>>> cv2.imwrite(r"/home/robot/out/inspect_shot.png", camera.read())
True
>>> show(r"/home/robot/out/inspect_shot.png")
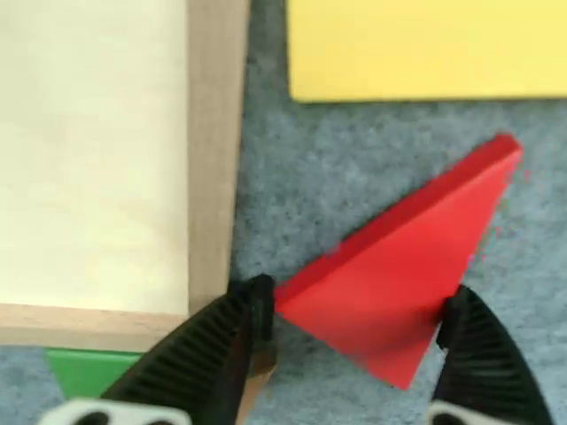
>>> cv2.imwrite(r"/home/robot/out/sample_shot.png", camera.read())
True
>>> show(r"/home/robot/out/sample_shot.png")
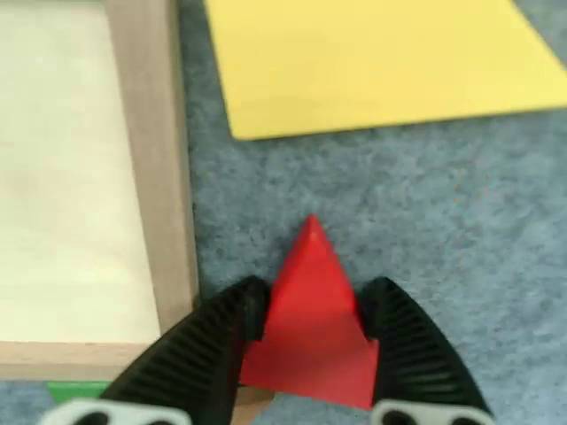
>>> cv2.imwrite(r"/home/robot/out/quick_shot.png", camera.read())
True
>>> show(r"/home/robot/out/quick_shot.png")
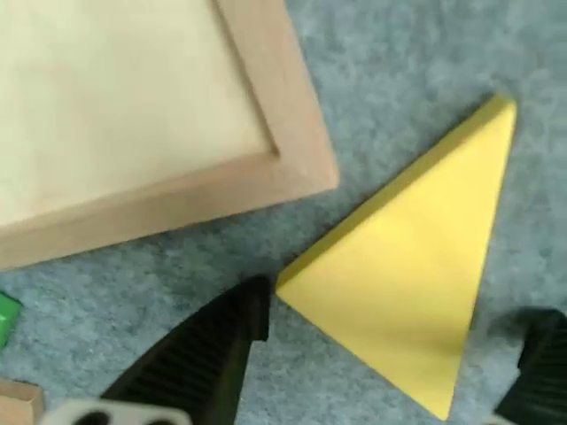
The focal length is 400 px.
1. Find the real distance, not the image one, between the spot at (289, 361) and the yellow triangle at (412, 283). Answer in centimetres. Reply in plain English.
distance from the spot at (289, 361) to the yellow triangle at (412, 283) is roughly 5.7 cm
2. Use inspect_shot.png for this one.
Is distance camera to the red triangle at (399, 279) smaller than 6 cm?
no
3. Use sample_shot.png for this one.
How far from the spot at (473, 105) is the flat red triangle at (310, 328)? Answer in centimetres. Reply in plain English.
The spot at (473, 105) lies at a distance from the flat red triangle at (310, 328) of about 7.0 cm.
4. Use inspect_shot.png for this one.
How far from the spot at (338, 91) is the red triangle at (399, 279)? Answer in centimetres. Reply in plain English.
The direct distance between the red triangle at (399, 279) and the spot at (338, 91) works out to 5.2 cm.
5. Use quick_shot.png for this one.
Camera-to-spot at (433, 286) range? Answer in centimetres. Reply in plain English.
The spot at (433, 286) has a depth from the camera of 9.5 cm.
